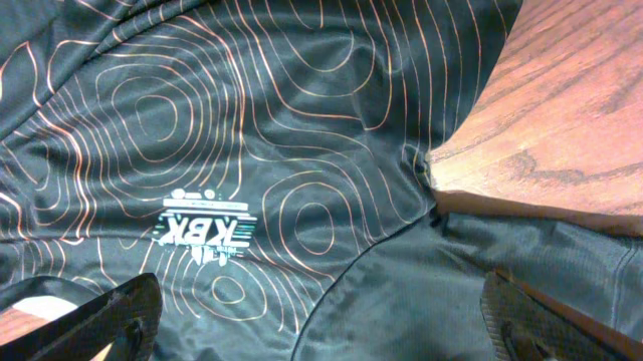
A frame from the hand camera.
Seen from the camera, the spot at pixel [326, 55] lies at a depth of 188 millimeters.
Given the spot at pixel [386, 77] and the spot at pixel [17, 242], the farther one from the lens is the spot at pixel [17, 242].
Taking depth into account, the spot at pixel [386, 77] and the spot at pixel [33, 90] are 237 millimeters apart.
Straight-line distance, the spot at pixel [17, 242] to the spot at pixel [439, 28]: 355 millimeters.
